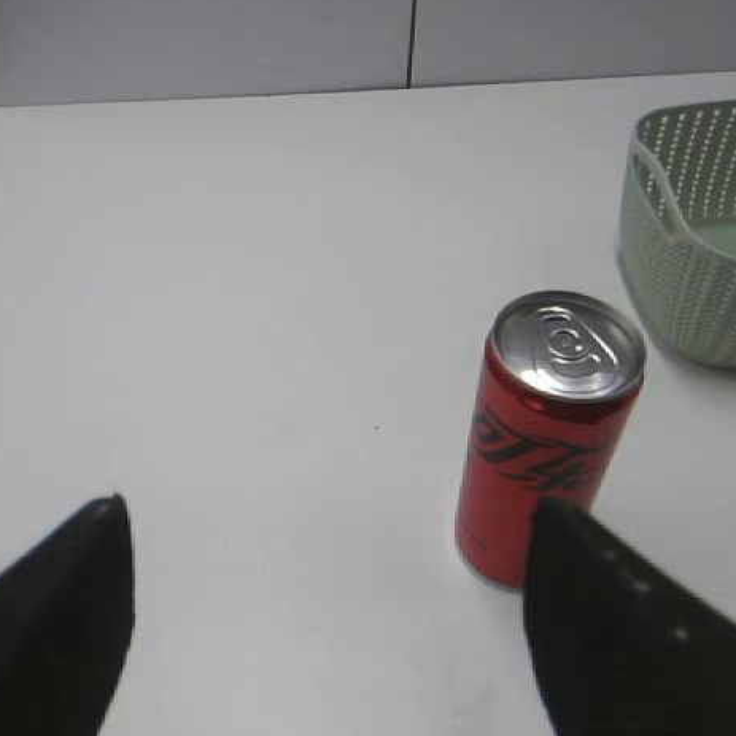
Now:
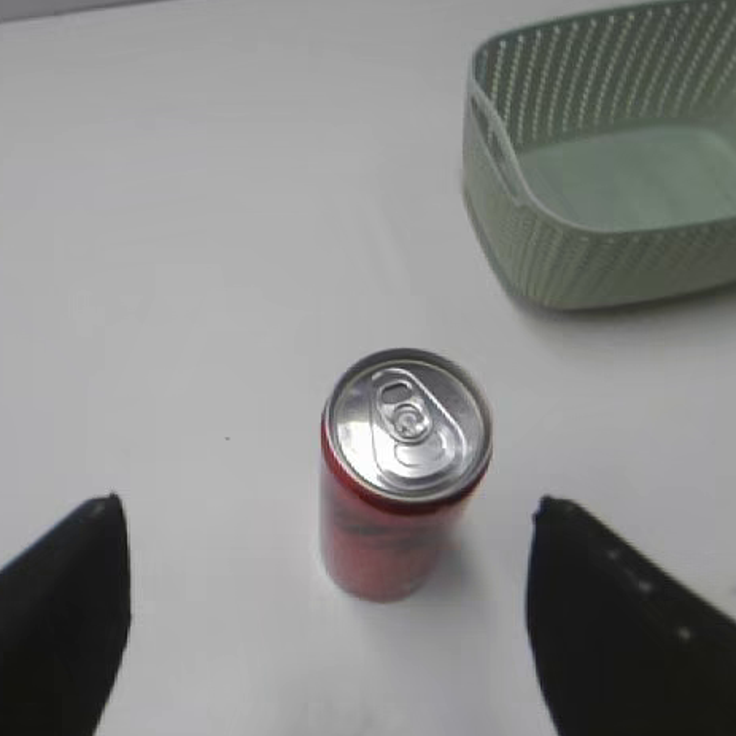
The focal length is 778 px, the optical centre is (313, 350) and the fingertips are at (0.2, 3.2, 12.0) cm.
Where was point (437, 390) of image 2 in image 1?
[592, 325]
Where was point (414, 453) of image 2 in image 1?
[571, 367]
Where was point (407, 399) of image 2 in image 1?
[566, 328]
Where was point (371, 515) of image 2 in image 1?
[527, 425]
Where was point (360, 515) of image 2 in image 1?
[515, 428]
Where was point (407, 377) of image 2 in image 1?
[566, 313]
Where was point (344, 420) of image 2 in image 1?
[508, 339]
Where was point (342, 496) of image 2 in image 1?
[500, 404]
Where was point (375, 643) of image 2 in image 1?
[504, 622]
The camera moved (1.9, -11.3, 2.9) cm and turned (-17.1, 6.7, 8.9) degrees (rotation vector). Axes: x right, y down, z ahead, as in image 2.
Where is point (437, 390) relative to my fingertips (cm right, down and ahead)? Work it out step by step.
In image 1: (592, 325)
Lens distortion: small
Corrected for the turn = (592, 325) rotated by (17.1, -6.7, -8.9) degrees = (481, 51)
Shift in y = 51 − 390 = -339 px
Pixels from centre = 51 − 350 = -299 px
Depth = (focal length × move down − pixels from centre × move ahead) ÷ shift = (778 × (-11.3) − (-299) × 2.9) ÷ (-339) = (-8791.4 − (-867.1)) ÷ (-339) = -7924.3 ÷ (-339) = 23.4 cm
Right of the camera = (x − centre x) × depth ÷ focal length = (437 − 313) × 23.4 ÷ 778 = 3.7 cm
Down from the camera = (y − centre y) × depth ÷ focal length = (390 − 350) × 23.4 ÷ 778 = 1.2 cm
Offset = (right, down, depth) − fingertips = (3.7, 1.2, 23.4) − (0.2, 3.2, 12.0) = (3.5, -2.0, 11.4) cm
Is that point where the fingertips would close? no
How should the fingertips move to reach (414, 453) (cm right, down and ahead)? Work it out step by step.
In image 1: (571, 367)
Lens distortion: small
Corrected for the turn = (571, 367) rotated by (17.1, -6.7, -8.9) degrees = (464, 99)
Shift in y = 99 − 453 = -354 px
Pixels from centre = 99 − 350 = -251 px
Depth = (focal length × move down − pixels from centre × move ahead) ÷ shift = (778 × (-11.3) − (-251) × 2.9) ÷ (-354) = (-8791.4 − (-727.9)) ÷ (-354) = -8063.5 ÷ (-354) = 22.8 cm
Right of the camera = (x − centre x) × depth ÷ focal length = (414 − 313) × 22.8 ÷ 778 = 3.0 cm
Down from the camera = (y − centre y) × depth ÷ focal length = (453 − 350) × 22.8 ÷ 778 = 3.0 cm
Offset = (right, down, depth) − fingertips = (3.0, 3.0, 22.8) − (0.2, 3.2, 12.0) = (2.8, -0.2, 10.8) cm
Is that point where the fingertips would close? no
